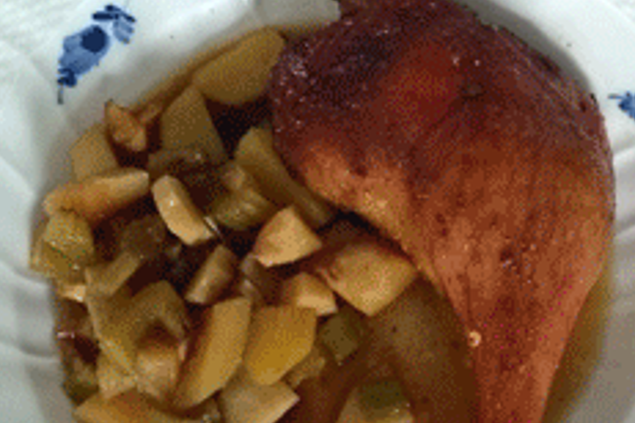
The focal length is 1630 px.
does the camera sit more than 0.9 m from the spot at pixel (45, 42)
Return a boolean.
False
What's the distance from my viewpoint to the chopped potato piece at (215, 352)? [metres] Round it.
Roughly 0.37 m.
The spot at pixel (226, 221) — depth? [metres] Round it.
Roughly 0.39 m.
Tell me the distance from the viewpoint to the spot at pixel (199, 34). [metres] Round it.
Roughly 0.41 m.
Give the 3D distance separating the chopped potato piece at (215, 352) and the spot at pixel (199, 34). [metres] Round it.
Roughly 0.09 m.
